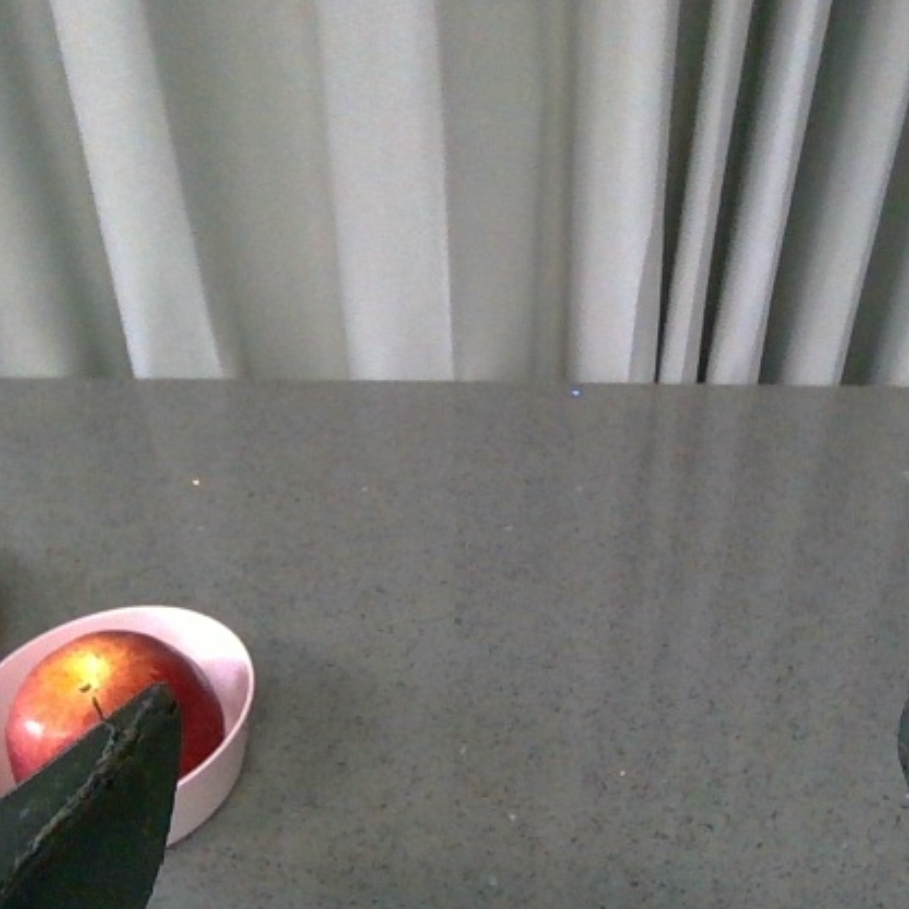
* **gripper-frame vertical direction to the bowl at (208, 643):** Down.
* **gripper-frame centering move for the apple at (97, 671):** 5.8 inches to the left, then 5.7 inches down.
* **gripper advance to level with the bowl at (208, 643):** 9.9 inches.
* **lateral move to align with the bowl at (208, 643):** 5.2 inches to the left.
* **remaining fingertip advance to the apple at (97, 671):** 6.9 inches.
